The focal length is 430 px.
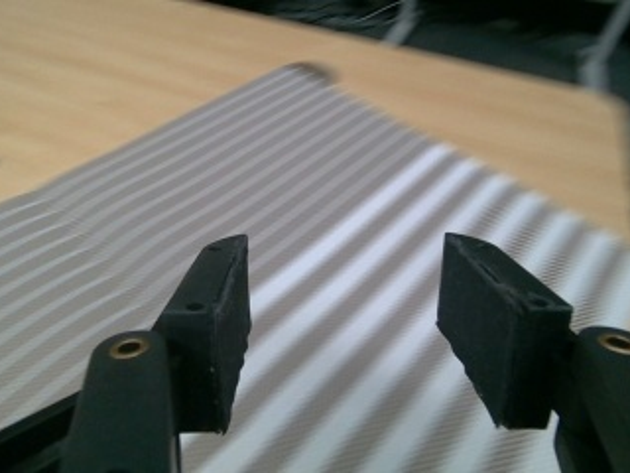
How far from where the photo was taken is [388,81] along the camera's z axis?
359mm

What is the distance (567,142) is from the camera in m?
0.320

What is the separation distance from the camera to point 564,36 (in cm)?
191.9

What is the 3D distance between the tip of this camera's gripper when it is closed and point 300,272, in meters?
0.118

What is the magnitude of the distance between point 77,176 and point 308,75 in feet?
0.636

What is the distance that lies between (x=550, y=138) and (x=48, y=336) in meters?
0.347

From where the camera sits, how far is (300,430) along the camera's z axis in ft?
0.586

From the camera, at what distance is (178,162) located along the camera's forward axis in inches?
10.98

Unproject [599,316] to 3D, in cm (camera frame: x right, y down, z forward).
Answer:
(14.8, 4.2, 22.4)

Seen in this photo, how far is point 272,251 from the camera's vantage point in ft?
0.776

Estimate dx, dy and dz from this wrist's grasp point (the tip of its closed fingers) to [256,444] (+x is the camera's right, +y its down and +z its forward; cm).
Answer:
(-3.1, 7.8, 6.1)

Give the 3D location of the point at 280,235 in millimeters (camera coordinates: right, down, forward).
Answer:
(-20, -1, 244)

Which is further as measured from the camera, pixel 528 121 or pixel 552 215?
pixel 528 121

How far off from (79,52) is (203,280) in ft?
1.220

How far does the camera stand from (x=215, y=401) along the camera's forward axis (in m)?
0.071

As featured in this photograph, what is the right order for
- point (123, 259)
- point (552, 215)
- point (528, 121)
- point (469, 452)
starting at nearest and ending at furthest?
1. point (469, 452)
2. point (123, 259)
3. point (552, 215)
4. point (528, 121)

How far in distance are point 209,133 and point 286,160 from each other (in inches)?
2.39

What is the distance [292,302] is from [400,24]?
5.988ft

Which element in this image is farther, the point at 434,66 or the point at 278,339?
the point at 434,66

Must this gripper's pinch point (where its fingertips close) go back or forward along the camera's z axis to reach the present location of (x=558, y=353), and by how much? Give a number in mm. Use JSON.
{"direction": "back", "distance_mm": 43}

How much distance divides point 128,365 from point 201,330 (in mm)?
12

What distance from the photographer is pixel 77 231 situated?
23.8 centimetres

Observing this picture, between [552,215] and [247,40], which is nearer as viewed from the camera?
[552,215]

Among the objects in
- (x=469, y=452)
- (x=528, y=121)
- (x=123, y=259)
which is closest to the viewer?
(x=469, y=452)

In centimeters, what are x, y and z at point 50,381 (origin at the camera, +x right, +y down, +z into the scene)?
(-11.6, 6.4, 18.5)

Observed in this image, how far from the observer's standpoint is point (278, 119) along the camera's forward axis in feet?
1.031

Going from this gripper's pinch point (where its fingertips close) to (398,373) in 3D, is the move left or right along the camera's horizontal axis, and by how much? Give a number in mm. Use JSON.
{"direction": "right", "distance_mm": 32}
